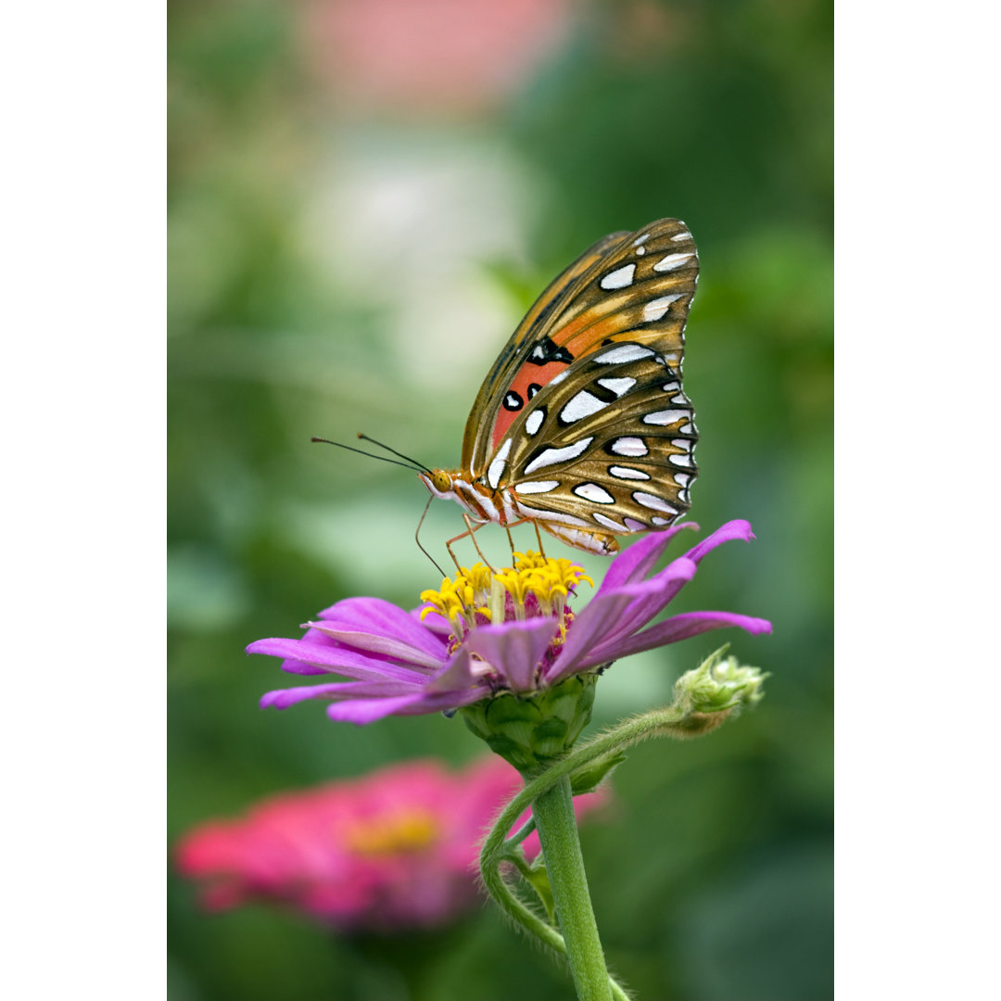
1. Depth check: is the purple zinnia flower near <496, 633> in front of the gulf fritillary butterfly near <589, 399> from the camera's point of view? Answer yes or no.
Yes
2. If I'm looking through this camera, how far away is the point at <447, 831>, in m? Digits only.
0.351
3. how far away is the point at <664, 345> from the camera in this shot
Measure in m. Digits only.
0.246
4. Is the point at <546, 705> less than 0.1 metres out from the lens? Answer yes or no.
No
